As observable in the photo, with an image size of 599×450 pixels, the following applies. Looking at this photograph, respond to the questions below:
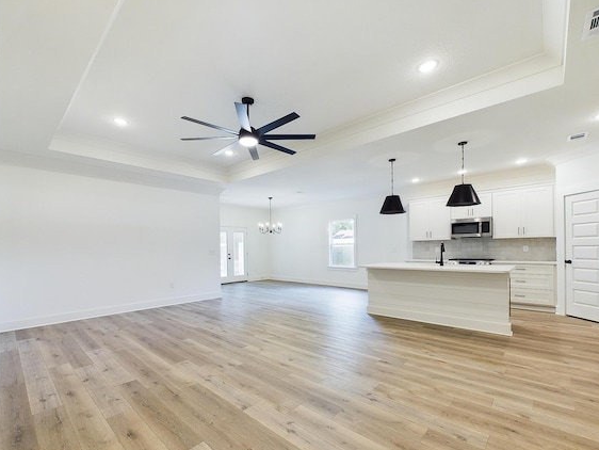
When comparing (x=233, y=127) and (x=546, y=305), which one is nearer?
(x=233, y=127)

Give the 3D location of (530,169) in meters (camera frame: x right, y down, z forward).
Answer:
(4.53, -1.09, 6.10)

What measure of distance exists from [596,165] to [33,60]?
23.4 ft

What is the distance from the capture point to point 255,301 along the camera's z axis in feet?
21.9

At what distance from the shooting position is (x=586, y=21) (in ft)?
7.19

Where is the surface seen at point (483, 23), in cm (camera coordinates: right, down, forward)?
(150, -165, 256)

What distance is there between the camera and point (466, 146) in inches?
183

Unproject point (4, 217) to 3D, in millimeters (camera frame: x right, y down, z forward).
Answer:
(-4580, -119, 4316)

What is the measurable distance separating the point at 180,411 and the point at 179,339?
186 centimetres

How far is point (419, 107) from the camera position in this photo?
12.4 ft

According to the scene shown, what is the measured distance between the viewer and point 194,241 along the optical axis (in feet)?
22.1

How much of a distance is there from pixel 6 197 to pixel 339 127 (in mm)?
5271

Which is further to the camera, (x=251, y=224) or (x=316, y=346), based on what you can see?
(x=251, y=224)

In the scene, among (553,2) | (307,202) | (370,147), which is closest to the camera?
(553,2)

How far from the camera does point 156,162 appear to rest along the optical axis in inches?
212

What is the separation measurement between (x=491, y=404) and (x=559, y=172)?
16.3 feet

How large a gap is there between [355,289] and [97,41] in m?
7.86

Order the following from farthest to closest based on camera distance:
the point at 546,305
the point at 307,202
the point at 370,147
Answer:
1. the point at 307,202
2. the point at 546,305
3. the point at 370,147

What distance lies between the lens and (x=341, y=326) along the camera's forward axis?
4.52 meters

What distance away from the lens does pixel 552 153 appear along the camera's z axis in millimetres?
5138

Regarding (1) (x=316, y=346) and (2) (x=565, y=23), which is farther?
(1) (x=316, y=346)

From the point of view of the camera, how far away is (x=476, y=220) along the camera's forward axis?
646 cm

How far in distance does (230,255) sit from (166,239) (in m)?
3.81
